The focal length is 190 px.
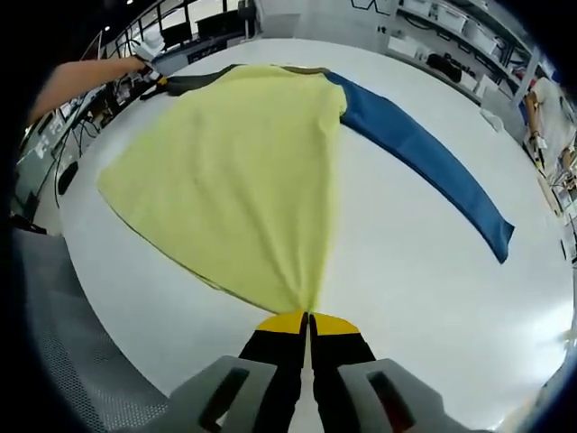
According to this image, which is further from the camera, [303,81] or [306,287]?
[303,81]

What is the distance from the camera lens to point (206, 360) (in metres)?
0.10

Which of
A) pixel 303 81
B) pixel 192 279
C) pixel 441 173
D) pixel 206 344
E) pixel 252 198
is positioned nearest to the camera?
pixel 206 344

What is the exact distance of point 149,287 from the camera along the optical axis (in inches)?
4.63

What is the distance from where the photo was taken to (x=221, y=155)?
0.582 ft

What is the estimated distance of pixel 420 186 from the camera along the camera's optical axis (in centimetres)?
17.3

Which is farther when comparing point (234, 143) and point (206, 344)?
point (234, 143)

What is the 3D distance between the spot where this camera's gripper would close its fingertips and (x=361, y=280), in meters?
0.04

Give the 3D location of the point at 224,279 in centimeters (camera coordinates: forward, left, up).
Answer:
(12.4, 5.3, -3.7)

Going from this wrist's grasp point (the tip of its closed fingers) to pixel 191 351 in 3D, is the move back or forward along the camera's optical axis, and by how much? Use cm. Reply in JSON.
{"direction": "back", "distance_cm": 2.8}

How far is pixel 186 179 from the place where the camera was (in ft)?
0.54

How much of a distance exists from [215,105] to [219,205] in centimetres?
19.6

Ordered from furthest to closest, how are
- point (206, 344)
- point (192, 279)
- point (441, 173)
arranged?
point (441, 173) → point (192, 279) → point (206, 344)

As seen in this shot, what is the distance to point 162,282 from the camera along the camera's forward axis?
0.12m

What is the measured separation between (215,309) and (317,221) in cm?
10.0

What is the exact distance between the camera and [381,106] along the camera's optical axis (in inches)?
9.35

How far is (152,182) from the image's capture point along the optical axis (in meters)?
0.16

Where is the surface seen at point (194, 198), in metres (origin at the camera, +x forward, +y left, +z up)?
(0.154, 0.096, 0.026)

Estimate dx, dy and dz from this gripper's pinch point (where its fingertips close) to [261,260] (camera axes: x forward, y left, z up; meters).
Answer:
(0.002, 0.038, 0.032)

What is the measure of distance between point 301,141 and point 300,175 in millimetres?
50

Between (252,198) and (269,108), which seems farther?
(269,108)

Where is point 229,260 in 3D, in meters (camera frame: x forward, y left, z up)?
(0.130, 0.050, -0.024)

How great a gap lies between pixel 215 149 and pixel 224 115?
0.08m

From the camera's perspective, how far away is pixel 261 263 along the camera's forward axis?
129mm

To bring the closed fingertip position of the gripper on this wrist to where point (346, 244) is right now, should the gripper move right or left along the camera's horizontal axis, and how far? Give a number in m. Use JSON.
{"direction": "right", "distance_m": 0.025}

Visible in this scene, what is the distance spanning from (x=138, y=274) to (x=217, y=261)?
0.09 m

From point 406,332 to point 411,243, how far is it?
7.5cm
